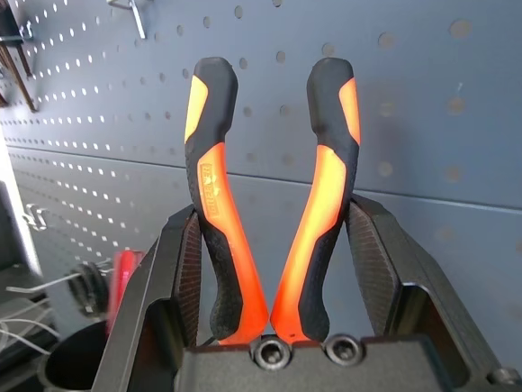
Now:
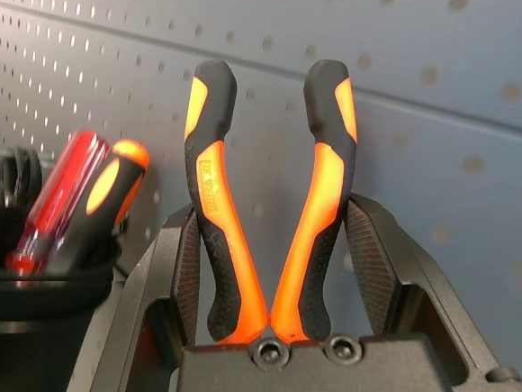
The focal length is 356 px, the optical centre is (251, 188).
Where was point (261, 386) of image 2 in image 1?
moved
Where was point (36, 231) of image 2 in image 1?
hidden
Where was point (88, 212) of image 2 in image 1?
hidden
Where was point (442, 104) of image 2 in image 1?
hidden
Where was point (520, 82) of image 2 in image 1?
[387, 163]
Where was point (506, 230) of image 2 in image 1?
hidden
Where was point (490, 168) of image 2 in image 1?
hidden
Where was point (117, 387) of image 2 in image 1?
on the gripper
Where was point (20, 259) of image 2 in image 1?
hidden
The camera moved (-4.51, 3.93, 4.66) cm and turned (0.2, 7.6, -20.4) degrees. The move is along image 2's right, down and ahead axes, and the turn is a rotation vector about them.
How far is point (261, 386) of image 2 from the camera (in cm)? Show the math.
Same point in image 1: it moved, so can't triangulate
Depth ≈ 6.2 cm
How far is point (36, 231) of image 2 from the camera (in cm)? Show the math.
Same point in image 1: hidden, so can't triangulate
Depth ≈ 18.8 cm
